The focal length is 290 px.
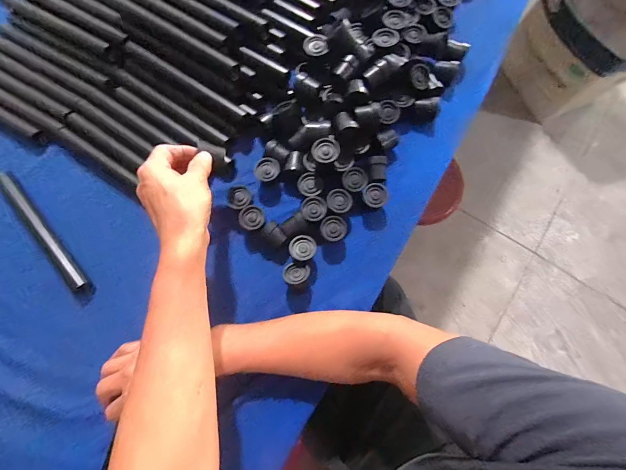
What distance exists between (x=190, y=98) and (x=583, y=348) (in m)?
1.448

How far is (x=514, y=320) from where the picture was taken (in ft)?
3.529

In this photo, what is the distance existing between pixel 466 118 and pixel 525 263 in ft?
3.051

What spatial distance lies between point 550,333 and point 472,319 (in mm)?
284

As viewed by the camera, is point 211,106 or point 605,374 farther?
point 605,374

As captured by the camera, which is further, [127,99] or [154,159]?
[127,99]

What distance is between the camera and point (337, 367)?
13.46 inches

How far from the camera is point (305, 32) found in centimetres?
45.3

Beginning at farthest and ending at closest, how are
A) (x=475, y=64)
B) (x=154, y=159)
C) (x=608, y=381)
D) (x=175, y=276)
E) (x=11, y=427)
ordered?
(x=608, y=381) > (x=475, y=64) > (x=11, y=427) > (x=154, y=159) > (x=175, y=276)

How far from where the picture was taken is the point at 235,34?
0.426 metres

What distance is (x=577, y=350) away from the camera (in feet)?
3.416

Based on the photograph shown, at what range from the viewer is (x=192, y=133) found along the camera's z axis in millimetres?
445

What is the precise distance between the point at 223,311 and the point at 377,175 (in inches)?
11.54

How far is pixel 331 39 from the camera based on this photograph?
1.395 feet

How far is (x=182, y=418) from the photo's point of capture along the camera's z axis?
0.242 m

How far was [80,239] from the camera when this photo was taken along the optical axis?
421 mm

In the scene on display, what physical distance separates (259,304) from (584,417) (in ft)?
1.118

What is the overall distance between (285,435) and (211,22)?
0.591 meters

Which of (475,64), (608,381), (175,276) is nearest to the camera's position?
(175,276)

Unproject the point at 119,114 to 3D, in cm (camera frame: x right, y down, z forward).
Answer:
(-30.0, -18.6, 44.9)

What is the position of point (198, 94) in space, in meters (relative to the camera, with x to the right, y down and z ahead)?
(-0.173, -0.212, 0.438)

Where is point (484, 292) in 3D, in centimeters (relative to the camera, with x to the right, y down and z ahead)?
(65.0, 21.7, 110.1)

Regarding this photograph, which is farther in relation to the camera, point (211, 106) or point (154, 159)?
point (211, 106)
